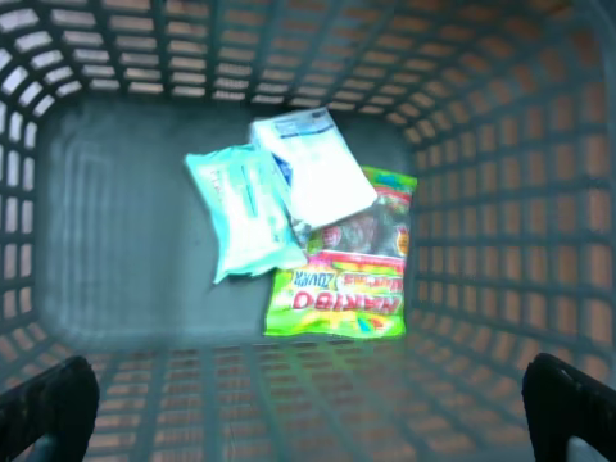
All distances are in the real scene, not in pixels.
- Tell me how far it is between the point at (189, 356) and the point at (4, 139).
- 0.220 meters
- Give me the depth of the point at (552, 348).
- 0.283 meters
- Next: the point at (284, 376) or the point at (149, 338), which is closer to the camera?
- the point at (284, 376)
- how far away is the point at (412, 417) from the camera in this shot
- 0.268 meters
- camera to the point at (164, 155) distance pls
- 0.391 meters
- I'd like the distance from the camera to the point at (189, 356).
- 0.360 meters
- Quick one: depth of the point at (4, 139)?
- 0.306 meters
